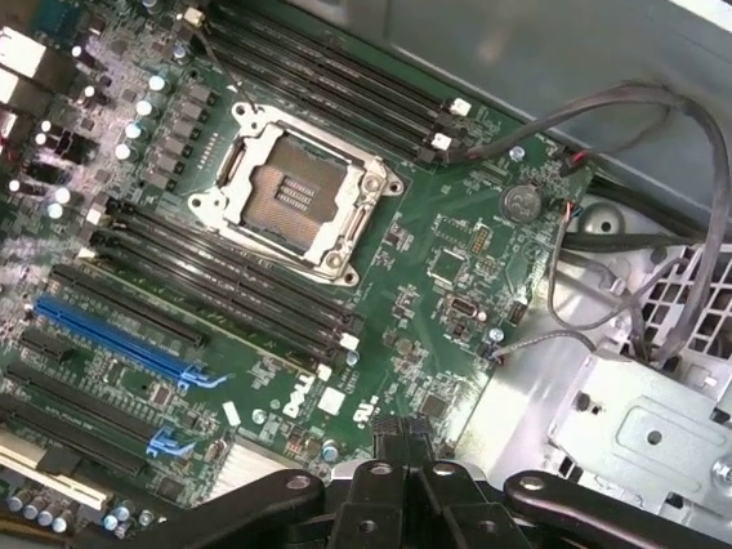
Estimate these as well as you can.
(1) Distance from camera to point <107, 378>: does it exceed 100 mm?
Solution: yes
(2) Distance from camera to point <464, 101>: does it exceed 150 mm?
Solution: yes
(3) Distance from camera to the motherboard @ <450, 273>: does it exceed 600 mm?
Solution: no
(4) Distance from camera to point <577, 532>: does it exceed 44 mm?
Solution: yes
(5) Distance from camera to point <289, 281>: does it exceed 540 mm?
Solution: no
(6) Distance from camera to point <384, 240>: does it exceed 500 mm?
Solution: no
